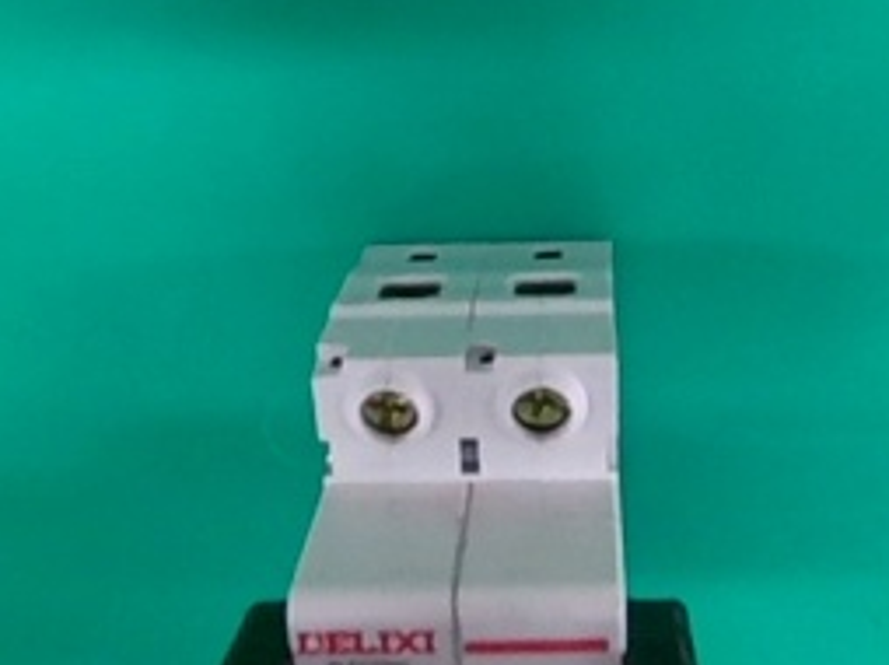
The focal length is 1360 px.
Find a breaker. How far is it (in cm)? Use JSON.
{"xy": [456, 596], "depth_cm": 14.1}
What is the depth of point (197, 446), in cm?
20.7
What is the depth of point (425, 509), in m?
0.155
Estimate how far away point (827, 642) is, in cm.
21.6
